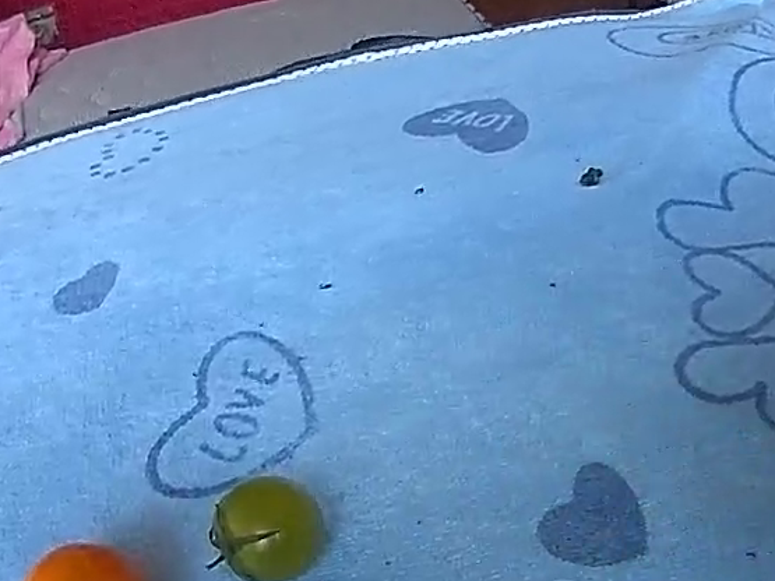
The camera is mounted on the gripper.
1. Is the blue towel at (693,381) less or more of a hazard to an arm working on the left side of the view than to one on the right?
less
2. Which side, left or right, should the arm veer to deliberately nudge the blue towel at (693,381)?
right
